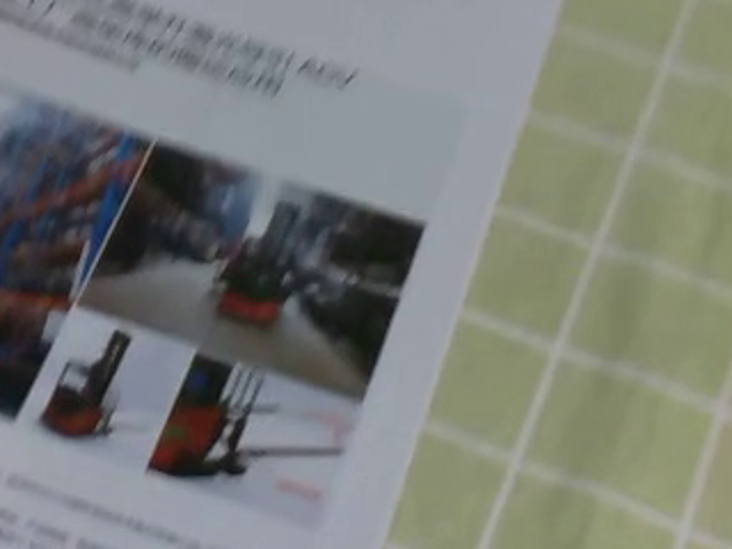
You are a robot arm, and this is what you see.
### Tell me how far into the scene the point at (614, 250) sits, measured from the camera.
The point at (614, 250) sits about 44.4 cm away.

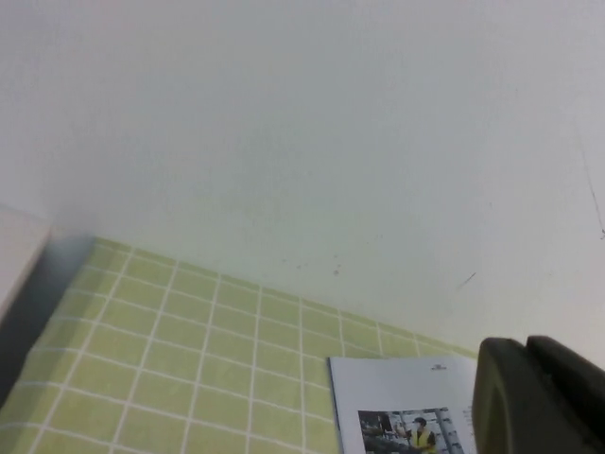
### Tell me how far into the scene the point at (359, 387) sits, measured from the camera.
The point at (359, 387) sits about 57.2 cm away.

